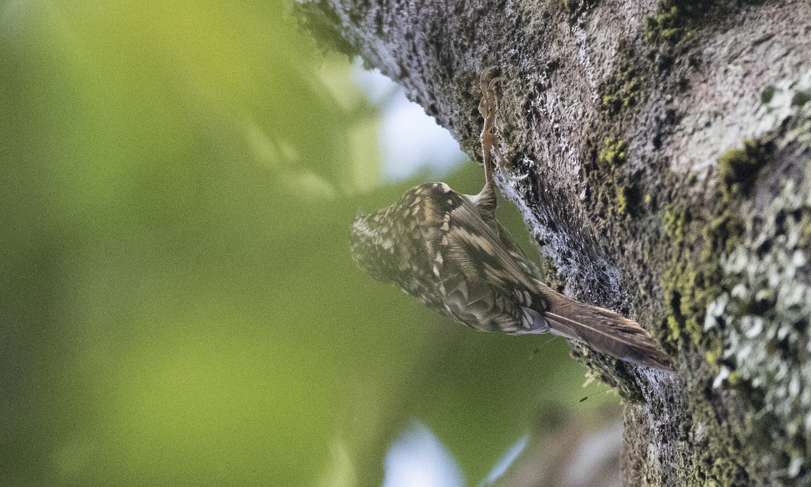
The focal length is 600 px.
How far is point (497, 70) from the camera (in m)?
0.206
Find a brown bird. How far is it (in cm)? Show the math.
Location: (482, 263)
Edge pixels: (389, 207), (666, 368)
Apparent size = sqrt((666 - 389)^2 + (368 - 207)^2) = 320 px
Physical size: about 10.5 cm
Distance from the camera = focal length * physical size / apparent size = 600 * 10.5 / 320 = 19.7 cm
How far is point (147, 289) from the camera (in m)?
0.276
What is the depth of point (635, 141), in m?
0.146
